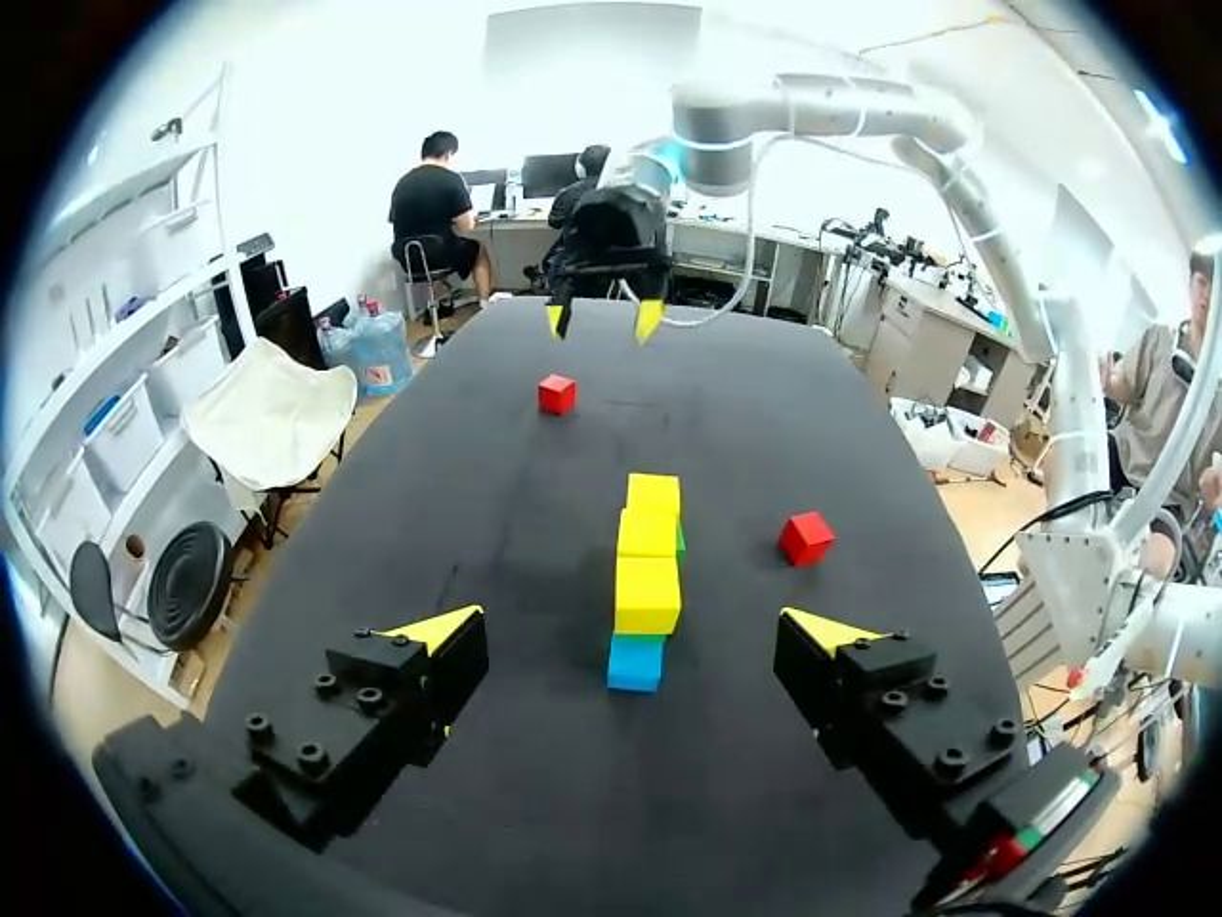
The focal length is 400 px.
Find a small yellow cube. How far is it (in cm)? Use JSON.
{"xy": [646, 530], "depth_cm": 21.4}
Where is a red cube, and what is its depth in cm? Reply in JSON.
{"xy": [808, 535], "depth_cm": 29.1}
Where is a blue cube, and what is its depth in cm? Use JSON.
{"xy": [634, 667], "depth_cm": 21.0}
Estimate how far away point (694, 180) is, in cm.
41.1
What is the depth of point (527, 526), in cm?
32.1
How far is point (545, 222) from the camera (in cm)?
206.5
